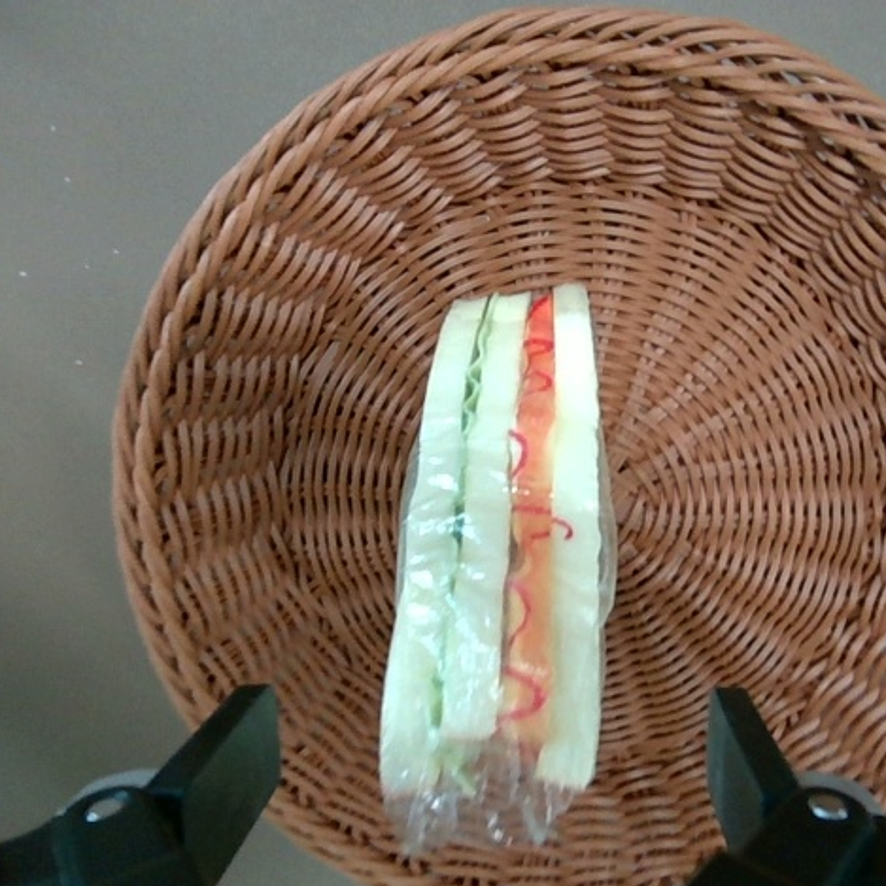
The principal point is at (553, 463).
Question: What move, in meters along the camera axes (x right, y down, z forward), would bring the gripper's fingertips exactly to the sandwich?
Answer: (0.000, -0.027, 0.015)

